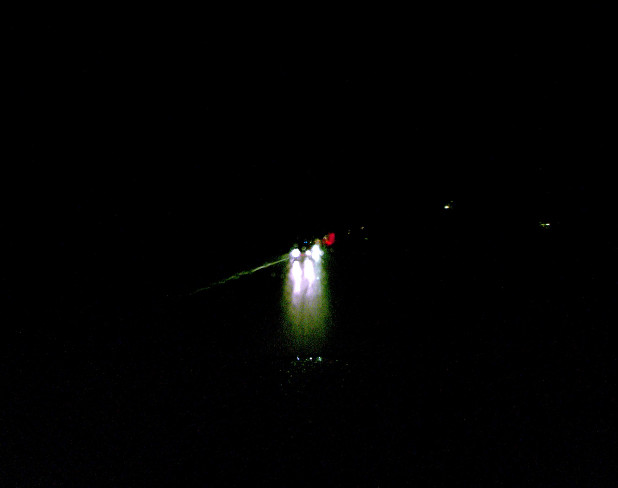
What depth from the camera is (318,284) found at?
29.9 ft

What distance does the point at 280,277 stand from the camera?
11.8m

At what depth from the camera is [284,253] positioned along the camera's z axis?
114ft

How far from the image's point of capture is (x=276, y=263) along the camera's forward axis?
20614mm

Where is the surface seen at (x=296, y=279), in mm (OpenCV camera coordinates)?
(-696, 1654, 10821)

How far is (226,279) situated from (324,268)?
21.0 feet

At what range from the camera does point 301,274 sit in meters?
12.7

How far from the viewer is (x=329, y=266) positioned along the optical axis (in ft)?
53.7

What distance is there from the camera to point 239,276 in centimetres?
1210

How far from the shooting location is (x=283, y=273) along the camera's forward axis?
13167mm

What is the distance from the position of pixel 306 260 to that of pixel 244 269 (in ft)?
25.4

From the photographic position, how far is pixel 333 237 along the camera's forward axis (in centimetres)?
7987

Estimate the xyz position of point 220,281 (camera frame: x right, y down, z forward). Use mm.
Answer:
(-4445, 1739, 10771)

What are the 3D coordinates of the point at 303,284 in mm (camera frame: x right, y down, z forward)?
(-285, 1639, 9425)

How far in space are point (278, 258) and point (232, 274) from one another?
1325cm
